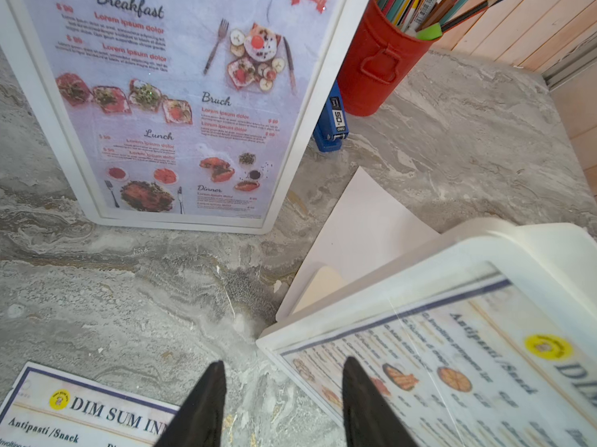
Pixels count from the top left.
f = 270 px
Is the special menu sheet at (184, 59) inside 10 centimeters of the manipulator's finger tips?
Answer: No
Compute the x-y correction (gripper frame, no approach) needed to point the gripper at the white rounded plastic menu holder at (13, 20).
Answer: Left by 11.9 centimeters and up by 10.7 centimeters
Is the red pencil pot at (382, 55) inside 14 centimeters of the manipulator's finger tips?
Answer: No
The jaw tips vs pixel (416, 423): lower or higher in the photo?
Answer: Higher
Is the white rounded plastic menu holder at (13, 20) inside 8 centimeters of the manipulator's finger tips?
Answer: No
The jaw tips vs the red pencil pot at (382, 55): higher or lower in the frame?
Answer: Lower
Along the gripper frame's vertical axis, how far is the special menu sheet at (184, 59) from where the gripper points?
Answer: Up by 9.4 centimeters
